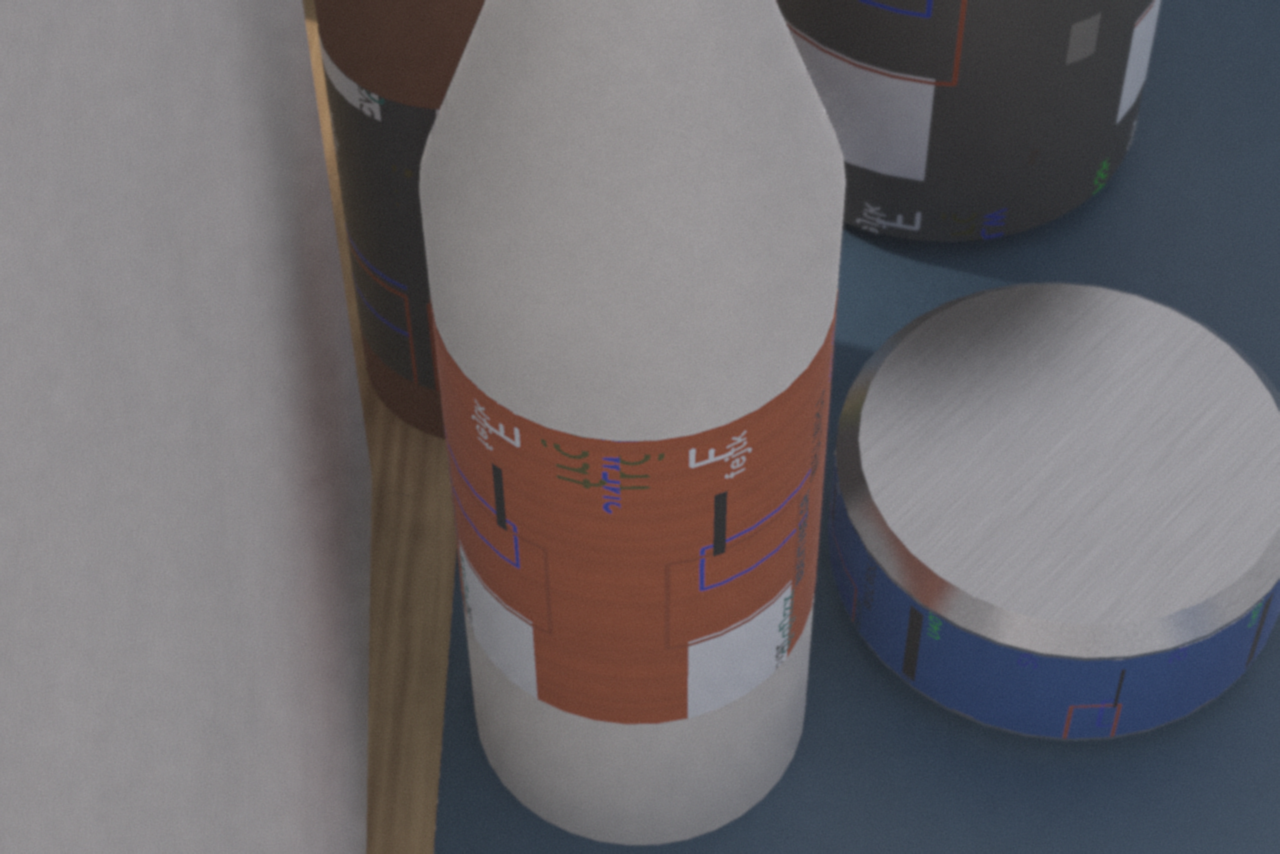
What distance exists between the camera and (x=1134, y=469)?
1.528ft

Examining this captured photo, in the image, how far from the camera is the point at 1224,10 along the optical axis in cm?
58.9

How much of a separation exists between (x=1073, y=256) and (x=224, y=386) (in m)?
0.282

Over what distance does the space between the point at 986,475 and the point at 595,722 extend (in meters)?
0.087

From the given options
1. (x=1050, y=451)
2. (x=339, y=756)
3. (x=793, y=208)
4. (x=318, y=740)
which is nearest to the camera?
(x=793, y=208)

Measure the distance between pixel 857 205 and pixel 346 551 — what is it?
14.7 cm

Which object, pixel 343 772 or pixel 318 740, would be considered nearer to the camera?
pixel 318 740

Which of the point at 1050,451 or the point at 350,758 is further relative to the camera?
the point at 1050,451

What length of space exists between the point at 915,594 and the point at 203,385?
0.199 metres

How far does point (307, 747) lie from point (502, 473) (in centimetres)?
5.0

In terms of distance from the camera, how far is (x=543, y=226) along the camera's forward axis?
0.345m

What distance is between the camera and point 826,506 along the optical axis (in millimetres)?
505

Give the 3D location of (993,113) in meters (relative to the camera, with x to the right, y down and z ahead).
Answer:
(0.069, -0.061, 0.510)

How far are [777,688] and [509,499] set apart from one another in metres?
0.073

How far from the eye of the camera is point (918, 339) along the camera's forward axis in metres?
0.485

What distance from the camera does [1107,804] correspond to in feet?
1.521

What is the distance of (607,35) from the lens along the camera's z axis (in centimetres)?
32.8

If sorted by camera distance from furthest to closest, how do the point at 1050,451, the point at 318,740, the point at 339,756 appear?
the point at 1050,451 > the point at 339,756 > the point at 318,740

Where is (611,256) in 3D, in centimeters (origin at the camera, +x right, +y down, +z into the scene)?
(-0.4, -2.2, 34.5)

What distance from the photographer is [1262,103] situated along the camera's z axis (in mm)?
571

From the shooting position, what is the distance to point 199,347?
28.0 cm

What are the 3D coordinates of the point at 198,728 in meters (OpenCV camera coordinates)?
(-0.045, 0.031, 0.267)

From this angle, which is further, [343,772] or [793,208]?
[343,772]
